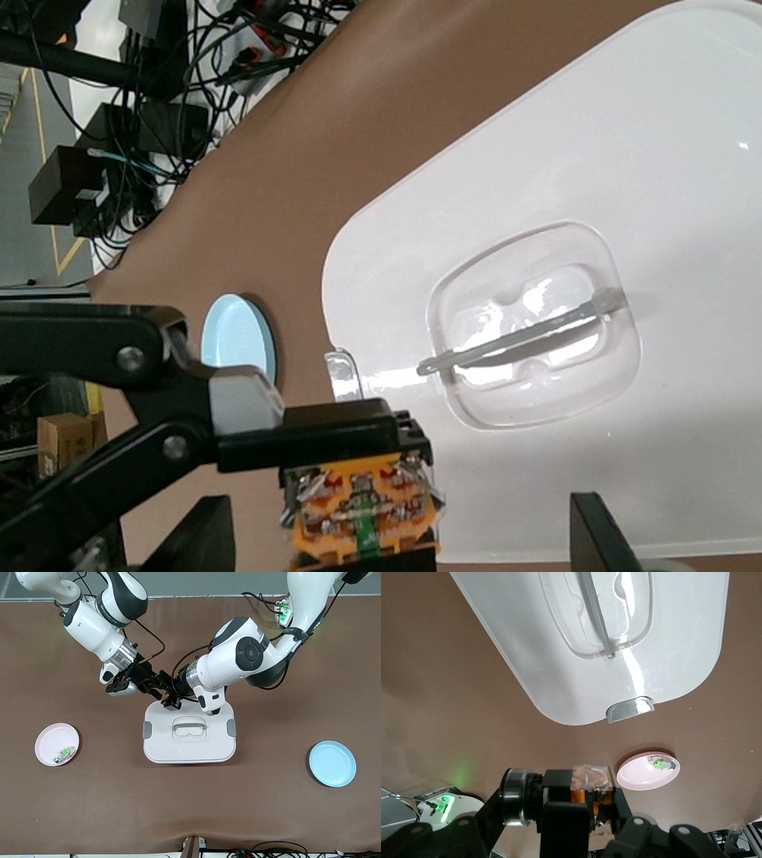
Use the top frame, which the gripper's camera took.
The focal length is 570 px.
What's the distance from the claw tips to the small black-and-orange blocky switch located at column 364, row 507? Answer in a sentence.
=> The gap between the jaw tips and the small black-and-orange blocky switch located at column 364, row 507 is about 4.2 cm.
